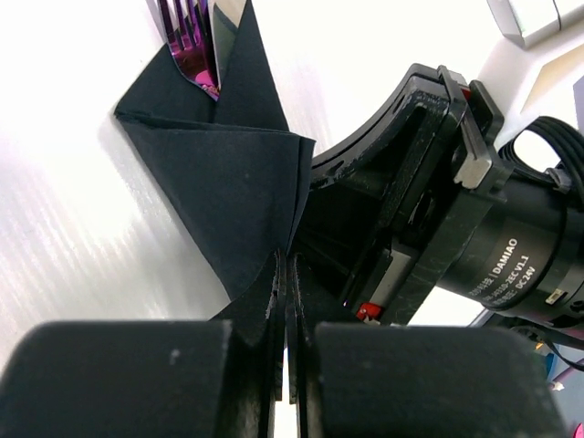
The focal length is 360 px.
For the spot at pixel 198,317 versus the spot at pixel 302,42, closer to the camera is the spot at pixel 198,317.
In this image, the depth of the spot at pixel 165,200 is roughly 17.7 centimeters.
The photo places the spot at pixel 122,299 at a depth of 16.7 centimeters.
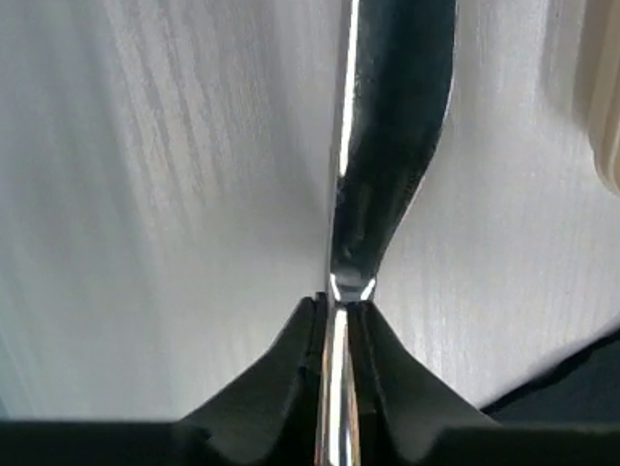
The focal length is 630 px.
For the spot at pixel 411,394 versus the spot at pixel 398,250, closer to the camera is the spot at pixel 411,394.
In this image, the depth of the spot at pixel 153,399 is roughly 19.9 centimeters.
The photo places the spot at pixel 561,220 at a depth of 15.0 centimeters.
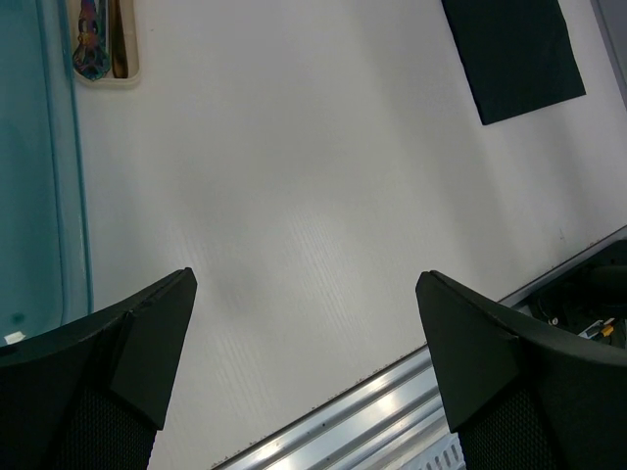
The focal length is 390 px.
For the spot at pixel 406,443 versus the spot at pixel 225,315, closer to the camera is the spot at pixel 225,315.
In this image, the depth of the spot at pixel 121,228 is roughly 30.0 centimeters.
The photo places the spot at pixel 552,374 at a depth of 7.3 centimeters.
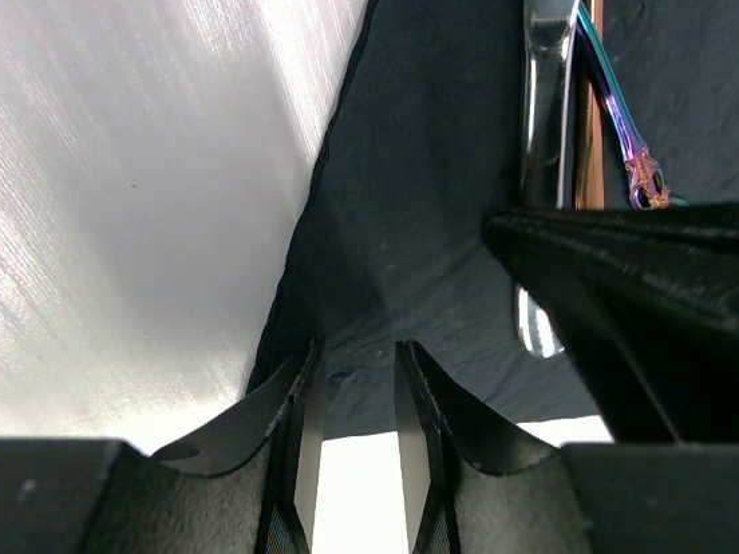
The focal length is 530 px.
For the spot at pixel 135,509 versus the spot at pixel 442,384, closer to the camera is the spot at pixel 135,509.
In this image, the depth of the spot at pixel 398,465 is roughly 19.6 centimeters.
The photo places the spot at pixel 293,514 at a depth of 8.9 centimeters.
